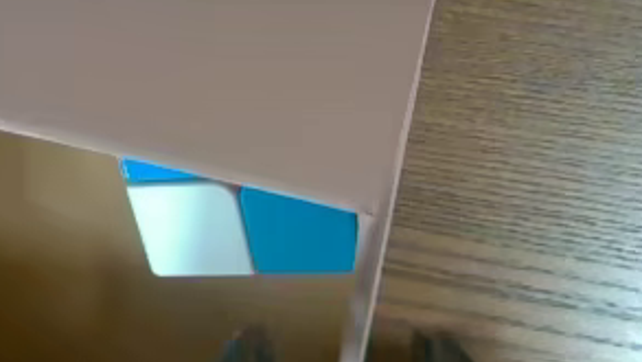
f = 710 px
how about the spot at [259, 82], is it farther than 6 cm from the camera yes
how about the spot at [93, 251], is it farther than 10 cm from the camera yes
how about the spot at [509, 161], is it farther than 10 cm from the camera yes
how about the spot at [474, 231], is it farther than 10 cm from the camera yes
